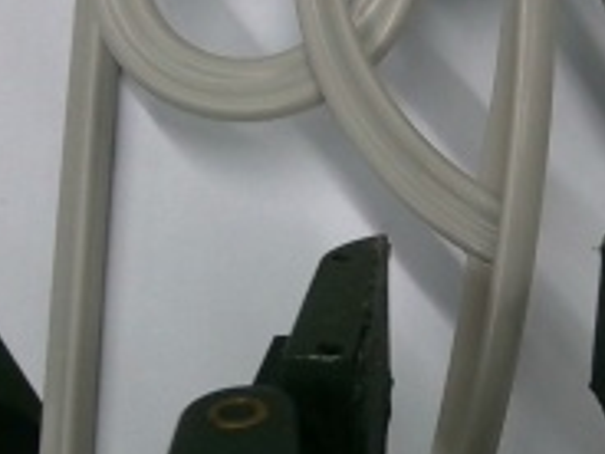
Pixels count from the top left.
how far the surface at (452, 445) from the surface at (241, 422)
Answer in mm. 63 mm
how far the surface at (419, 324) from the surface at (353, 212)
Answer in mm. 25 mm
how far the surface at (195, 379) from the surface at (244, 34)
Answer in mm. 71 mm
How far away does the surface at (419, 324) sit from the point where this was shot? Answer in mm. 132 mm
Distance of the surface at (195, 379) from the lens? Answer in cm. 14.1 cm
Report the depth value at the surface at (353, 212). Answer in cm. 14.0 cm
